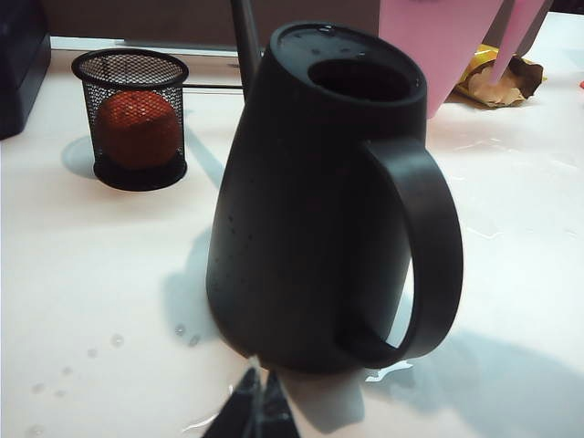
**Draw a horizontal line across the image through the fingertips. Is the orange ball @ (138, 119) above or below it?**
The orange ball @ (138, 119) appears above the fingertips in the image.

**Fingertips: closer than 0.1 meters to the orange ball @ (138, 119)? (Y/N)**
N

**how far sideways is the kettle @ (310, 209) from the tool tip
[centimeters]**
Around 1.3 centimeters to the right.

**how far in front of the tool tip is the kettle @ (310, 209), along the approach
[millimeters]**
The kettle @ (310, 209): 108 millimeters.

